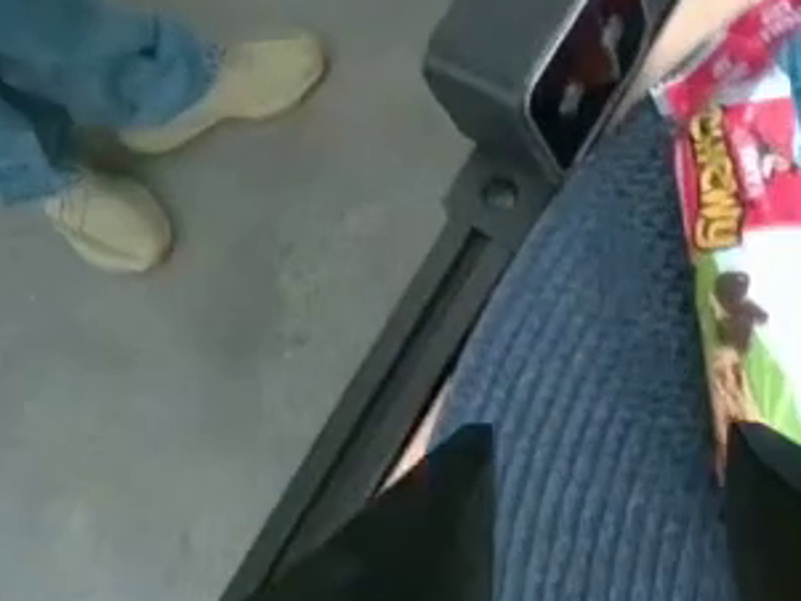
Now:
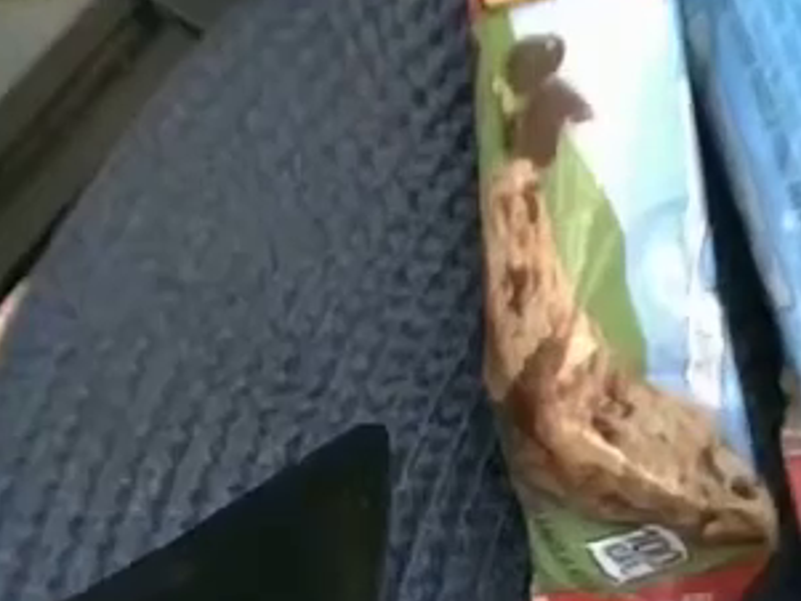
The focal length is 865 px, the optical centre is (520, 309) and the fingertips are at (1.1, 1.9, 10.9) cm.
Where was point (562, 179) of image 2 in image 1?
[754, 358]
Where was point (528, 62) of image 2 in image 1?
[727, 289]
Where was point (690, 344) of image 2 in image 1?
out of view
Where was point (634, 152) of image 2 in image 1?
[797, 337]
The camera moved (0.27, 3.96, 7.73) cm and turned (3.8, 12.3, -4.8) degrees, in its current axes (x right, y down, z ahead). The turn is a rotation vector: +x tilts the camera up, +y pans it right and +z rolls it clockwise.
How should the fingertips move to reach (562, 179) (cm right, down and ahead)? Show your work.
Same point in image 1: (754, 358)
Lens distortion: small
Corrected for the turn = (754, 358) rotated by (-3.8, -12.3, 4.8) degrees = (557, 425)
Shift in y = 425 - 179 = 246 px
Pixels from centre = 425 - 309 = 116 px
Depth = (focal length × move down - pixels from centre × move ahead) / shift = (865 × 3.96 - 116 × 7.73) / 246 = (3425.4 - 896.68) / 246 = 2528.72 / 246 = 10.3 cm
Right of the camera = (x - centre x) × depth / focal length = (562 - 520) × 10.3 / 865 = 0.5 cm
Down from the camera = (y - centre y) × depth / focal length = (179 - 309) × 10.3 / 865 = -1.5 cm
From the fingertips = (right, down, depth) - fingertips = (0.5, -1.5, 10.3) - (1.1, 1.9, 10.9) = (-0.6, -3.4, -0.6) cm
Between the fingers? no
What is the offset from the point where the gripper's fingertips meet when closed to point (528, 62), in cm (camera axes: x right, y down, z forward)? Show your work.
Same point in image 1: (727, 289)
Lens distortion: small
Corrected for the turn = (727, 289) rotated by (-3.8, -12.3, 4.8) degrees = (536, 356)
Shift in y = 356 - 62 = 294 px
Pixels from centre = 356 - 309 = 47 px
Depth = (focal length × move down - pixels from centre × move ahead) / shift = (865 × 3.96 - 47 × 7.73) / 294 = (3425.4 - 363.31) / 294 = 3062.09 / 294 = 10.4 cm
Right of the camera = (x - centre x) × depth / focal length = (528 - 520) × 10.4 / 865 = 0.1 cm
Down from the camera = (y - centre y) × depth / focal length = (62 - 309) × 10.4 / 865 = -3.0 cm
From the fingertips = (right, down, depth) - fingertips = (0.1, -3.0, 10.4) - (1.1, 1.9, 10.9) = (-1.0, -4.9, -0.5) cm
Between the fingers? no
